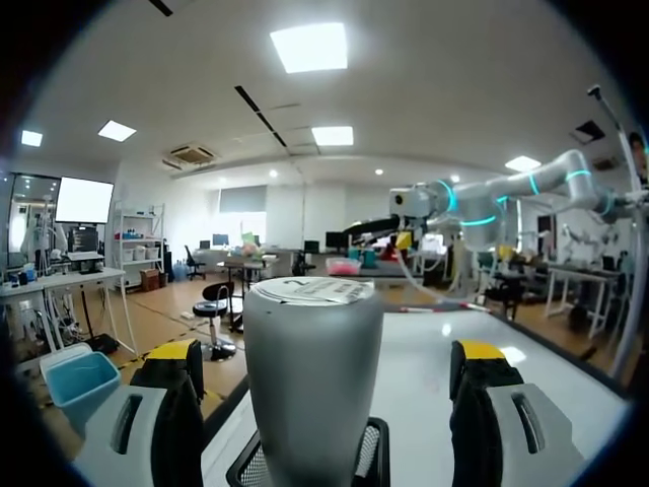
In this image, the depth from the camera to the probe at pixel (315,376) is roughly 2.0 in.
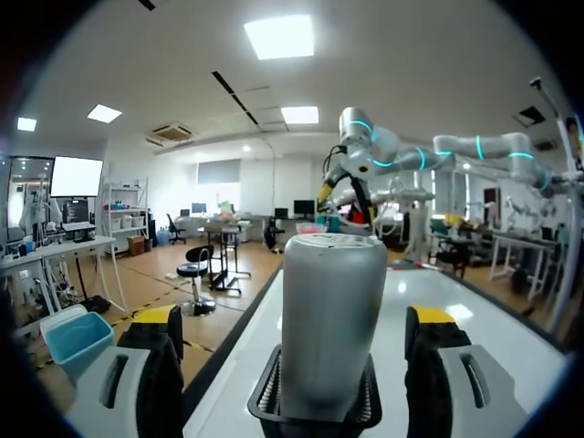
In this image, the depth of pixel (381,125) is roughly 120.4 in.
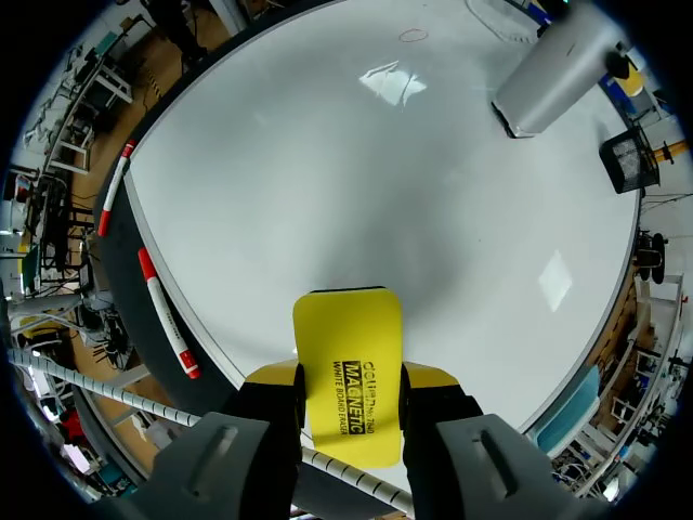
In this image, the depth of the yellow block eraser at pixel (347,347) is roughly 3.6 in.
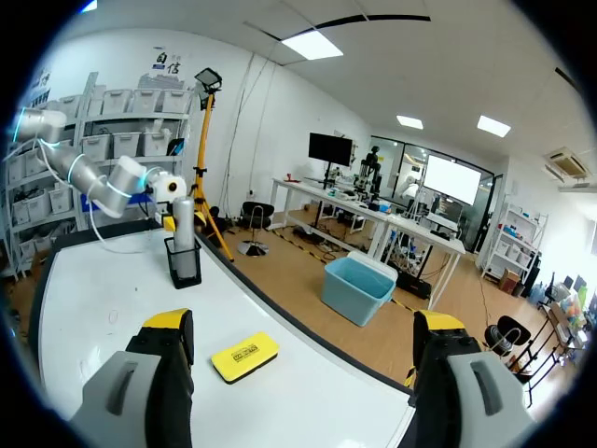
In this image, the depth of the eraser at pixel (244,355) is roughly 9.8 in.
